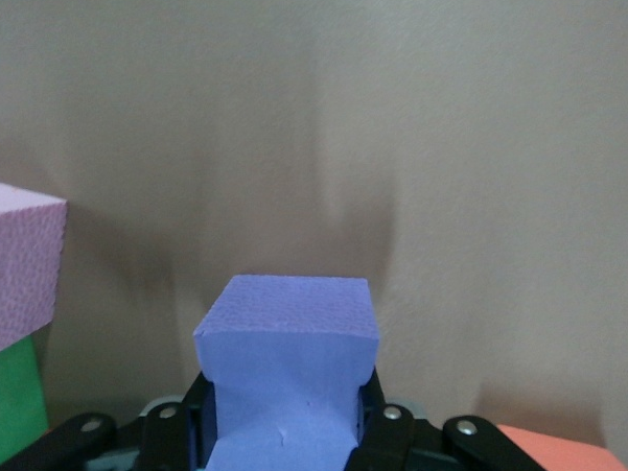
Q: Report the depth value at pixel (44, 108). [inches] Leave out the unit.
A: 7
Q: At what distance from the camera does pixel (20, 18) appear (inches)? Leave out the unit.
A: 7
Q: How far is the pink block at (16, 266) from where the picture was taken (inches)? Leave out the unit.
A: 6
